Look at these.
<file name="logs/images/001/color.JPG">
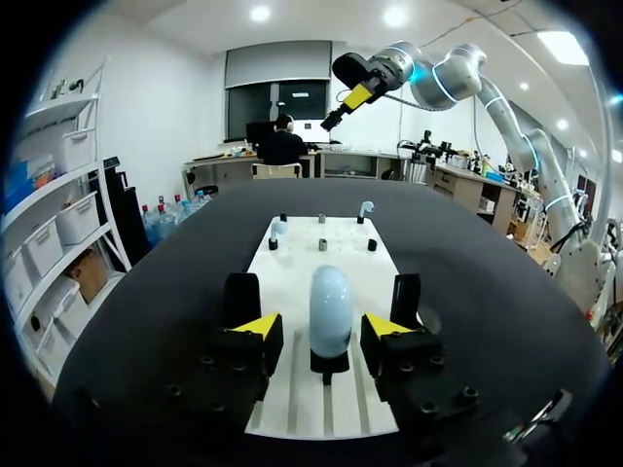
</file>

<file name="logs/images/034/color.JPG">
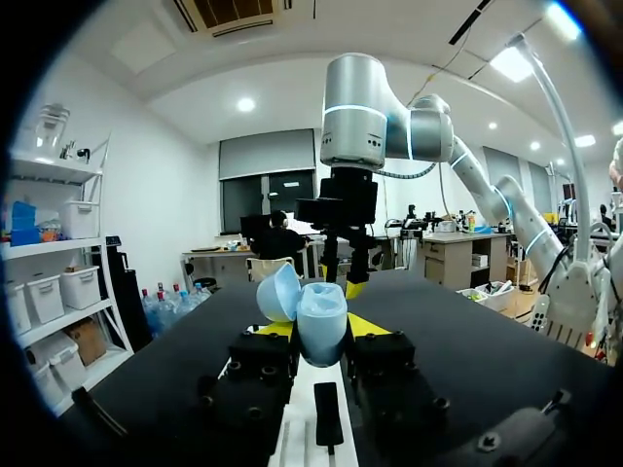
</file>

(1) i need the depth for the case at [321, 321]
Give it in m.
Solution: 0.09 m
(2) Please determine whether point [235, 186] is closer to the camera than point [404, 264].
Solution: no
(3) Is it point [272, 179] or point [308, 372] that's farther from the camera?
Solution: point [272, 179]
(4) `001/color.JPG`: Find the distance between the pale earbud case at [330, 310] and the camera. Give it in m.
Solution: 0.10 m
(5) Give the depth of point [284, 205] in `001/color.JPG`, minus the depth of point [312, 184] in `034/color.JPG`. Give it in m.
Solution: -2.53 m
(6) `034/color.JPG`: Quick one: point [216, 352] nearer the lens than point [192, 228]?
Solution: yes
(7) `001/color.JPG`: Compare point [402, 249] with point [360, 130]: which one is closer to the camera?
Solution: point [402, 249]
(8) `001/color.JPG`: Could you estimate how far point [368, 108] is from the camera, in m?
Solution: 2.29 m
